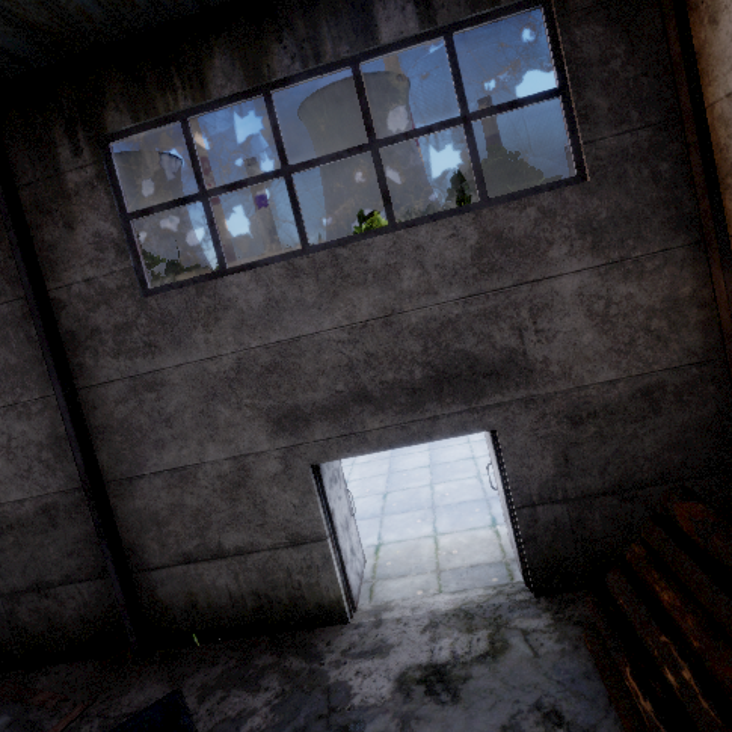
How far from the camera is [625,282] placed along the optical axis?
5.50 m

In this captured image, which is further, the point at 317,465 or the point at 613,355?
the point at 317,465

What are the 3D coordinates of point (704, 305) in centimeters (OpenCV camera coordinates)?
(378, -70, 546)

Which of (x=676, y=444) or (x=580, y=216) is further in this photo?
(x=676, y=444)

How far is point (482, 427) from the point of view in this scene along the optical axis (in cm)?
599

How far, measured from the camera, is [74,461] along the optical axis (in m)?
6.39

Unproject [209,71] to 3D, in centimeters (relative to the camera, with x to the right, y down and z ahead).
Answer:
(-189, -356, 550)

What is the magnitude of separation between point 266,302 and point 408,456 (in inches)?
291

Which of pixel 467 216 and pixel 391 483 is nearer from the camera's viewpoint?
pixel 467 216

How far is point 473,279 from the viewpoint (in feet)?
18.6

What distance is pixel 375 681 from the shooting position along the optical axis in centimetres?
567

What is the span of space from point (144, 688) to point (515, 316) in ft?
21.6

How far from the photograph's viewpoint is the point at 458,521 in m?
8.73

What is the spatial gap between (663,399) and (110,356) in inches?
270

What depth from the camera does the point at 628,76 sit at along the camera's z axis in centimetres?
507

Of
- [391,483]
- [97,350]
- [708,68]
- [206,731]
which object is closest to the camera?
[708,68]

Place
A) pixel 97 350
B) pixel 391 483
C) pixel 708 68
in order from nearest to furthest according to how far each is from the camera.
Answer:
pixel 708 68 < pixel 97 350 < pixel 391 483

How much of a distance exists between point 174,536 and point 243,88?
587cm

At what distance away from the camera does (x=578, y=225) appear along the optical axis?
5424 mm

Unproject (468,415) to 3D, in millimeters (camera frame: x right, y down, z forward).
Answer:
(1243, 576, 5976)

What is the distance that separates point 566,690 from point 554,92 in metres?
6.20

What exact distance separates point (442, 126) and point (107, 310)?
15.8 ft

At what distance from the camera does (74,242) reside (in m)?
6.08
